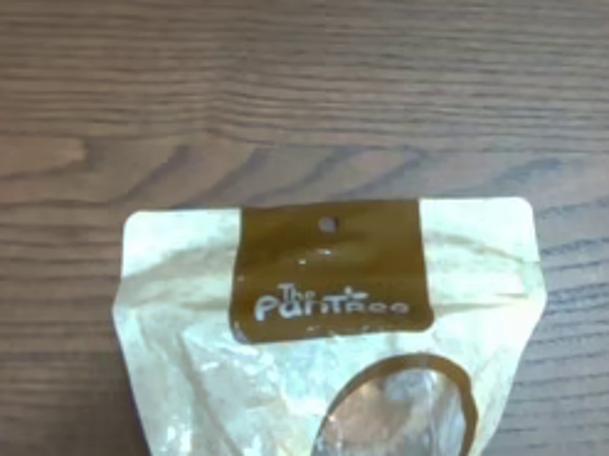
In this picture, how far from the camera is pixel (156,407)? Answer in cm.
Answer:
I'd estimate 28.5 centimetres.
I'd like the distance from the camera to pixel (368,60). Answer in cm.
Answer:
The camera is 32.5 centimetres from pixel (368,60).
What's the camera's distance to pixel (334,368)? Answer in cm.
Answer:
Roughly 27.1 centimetres from the viewpoint.
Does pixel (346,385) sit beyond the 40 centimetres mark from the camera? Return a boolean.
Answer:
False
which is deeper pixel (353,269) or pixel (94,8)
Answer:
Pixel (94,8), it's more distant.
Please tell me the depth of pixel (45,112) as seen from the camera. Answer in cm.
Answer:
32.8 centimetres.
